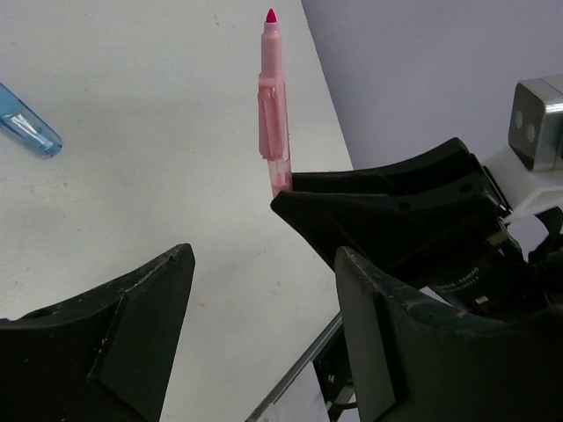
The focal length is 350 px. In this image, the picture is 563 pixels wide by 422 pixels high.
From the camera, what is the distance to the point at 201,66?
0.43 meters

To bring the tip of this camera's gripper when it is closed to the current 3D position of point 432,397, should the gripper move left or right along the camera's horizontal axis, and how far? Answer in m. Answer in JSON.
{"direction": "right", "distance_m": 0.034}

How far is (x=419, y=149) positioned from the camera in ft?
2.26

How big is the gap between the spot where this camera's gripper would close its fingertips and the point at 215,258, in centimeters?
25.0

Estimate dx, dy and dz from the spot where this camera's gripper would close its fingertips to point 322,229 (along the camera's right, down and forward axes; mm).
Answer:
(35, -7, 69)

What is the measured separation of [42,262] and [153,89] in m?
0.20

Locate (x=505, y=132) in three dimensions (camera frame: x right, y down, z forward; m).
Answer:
(0.408, -0.145, 0.605)

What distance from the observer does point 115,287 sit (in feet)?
0.32

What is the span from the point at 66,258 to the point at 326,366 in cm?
38.7

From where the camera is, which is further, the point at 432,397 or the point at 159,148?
the point at 159,148

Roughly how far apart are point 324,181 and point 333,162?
0.44 meters

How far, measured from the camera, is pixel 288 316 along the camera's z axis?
0.47 m

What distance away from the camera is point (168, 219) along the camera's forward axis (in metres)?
0.35

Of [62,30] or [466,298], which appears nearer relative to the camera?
[466,298]

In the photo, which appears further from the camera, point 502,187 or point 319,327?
point 319,327

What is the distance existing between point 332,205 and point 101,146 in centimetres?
22.4

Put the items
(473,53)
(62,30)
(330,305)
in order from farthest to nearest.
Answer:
(473,53)
(330,305)
(62,30)

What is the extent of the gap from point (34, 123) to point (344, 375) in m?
0.51

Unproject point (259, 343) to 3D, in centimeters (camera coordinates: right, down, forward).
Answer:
(-1.9, 15.7, 41.8)

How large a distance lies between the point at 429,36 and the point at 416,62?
0.05m

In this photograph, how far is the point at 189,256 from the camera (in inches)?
5.81

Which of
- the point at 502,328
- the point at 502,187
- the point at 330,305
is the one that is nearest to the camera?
the point at 502,328

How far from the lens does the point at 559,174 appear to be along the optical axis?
17.9 centimetres

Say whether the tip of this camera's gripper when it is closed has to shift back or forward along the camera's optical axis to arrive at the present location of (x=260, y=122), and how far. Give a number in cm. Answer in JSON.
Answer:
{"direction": "forward", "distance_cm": 4.2}

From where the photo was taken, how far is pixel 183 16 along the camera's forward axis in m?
0.42

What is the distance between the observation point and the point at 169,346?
119mm

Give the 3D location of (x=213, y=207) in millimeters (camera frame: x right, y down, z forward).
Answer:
(-71, -8, 400)
